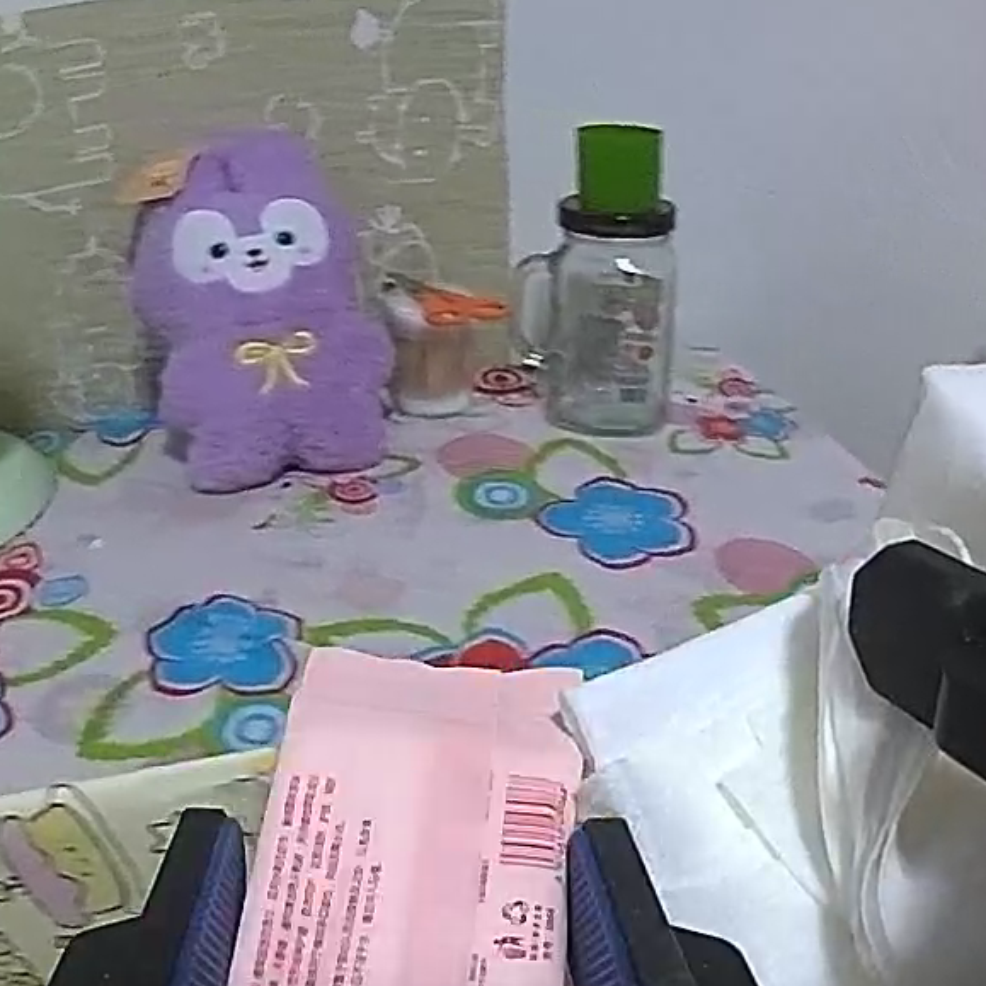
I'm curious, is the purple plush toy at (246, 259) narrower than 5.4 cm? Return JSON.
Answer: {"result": false}
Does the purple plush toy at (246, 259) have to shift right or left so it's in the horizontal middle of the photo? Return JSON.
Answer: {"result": "right"}
